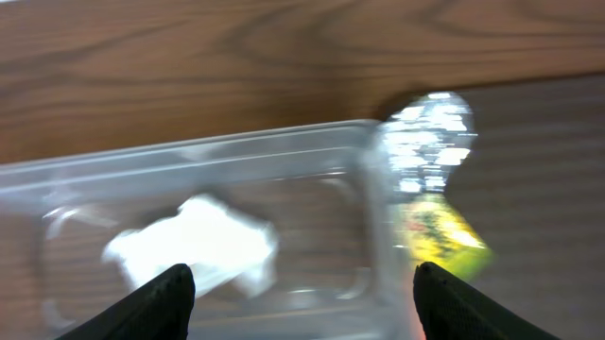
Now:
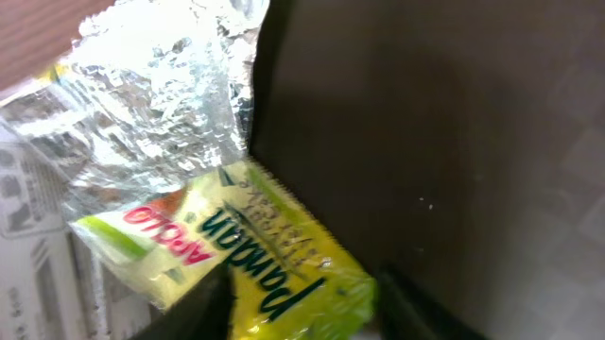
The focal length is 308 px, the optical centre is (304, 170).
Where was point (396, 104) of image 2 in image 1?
[483, 185]
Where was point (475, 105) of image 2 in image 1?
[510, 190]
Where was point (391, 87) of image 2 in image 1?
[481, 178]
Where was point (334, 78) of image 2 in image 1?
[459, 171]
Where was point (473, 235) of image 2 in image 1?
[509, 235]
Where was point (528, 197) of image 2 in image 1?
[527, 223]
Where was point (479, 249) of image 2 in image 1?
[511, 240]
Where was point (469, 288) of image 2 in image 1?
[508, 254]
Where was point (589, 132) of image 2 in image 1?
[544, 204]
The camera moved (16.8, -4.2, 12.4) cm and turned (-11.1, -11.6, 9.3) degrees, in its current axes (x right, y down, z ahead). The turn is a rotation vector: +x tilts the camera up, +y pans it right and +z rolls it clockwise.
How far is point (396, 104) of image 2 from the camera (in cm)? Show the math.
Same point in image 1: (483, 185)
Lens distortion: small
With the camera's turn undone = (483, 185) rotated by (11.1, 11.6, -9.3) degrees = (579, 82)
Parallax in x = 579 − 396 = 183 px
Pixels from centre = 579 − 304 = 275 px
Depth = (focal length × move right − pixels from centre × move ahead) ÷ parallax = (308 × 16.8 − 275 × 12.4) ÷ 183 = (5174.4 − 3410) ÷ 183 = 1764.4 ÷ 183 = 9.6 cm
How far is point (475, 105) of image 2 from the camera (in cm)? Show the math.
Same point in image 1: (510, 190)
Lens distortion: small
With the camera's turn undone = (510, 190) rotated by (11.1, 11.6, -9.3) degrees = (617, 82)
Parallax in x = 617 − 475 = 142 px
Pixels from centre = 617 − 304 = 313 px
Depth = (focal length × move right − pixels from centre × move ahead) ÷ parallax = (308 × 16.8 − 313 × 12.4) ÷ 142 = (5174.4 − 3881.2) ÷ 142 = 1293.2 ÷ 142 = 9.1 cm
